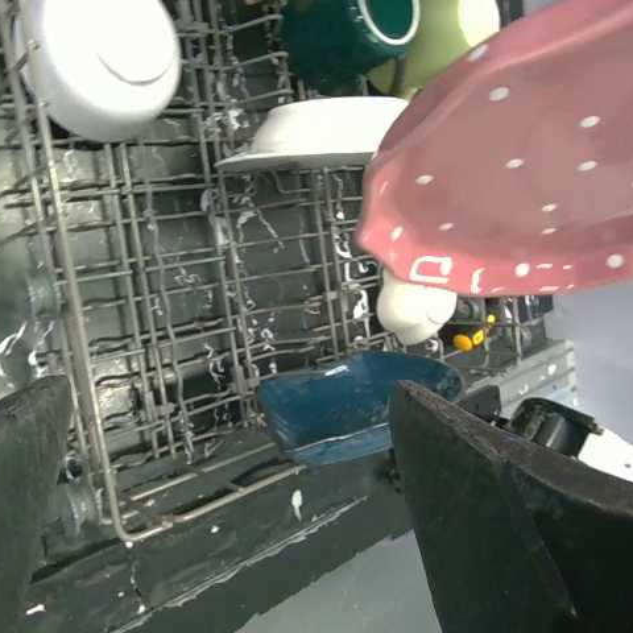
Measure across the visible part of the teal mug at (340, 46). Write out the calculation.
Real span ≈ 10.4 cm
Endpoints: (284, 46), (408, 46)
Span in the image = 408 - 284 = 124 px
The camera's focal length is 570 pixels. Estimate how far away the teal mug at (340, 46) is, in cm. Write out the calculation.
Depth = focal length × real span / span in the image = 570 × 10.4 / 124 = 47.8 cm
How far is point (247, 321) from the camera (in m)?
0.492
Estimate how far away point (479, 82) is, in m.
0.160
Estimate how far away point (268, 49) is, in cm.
49.5
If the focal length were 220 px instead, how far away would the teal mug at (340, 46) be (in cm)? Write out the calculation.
Depth = focal length × real span / span in the image = 220 × 10.4 / 124 = 18.5 cm
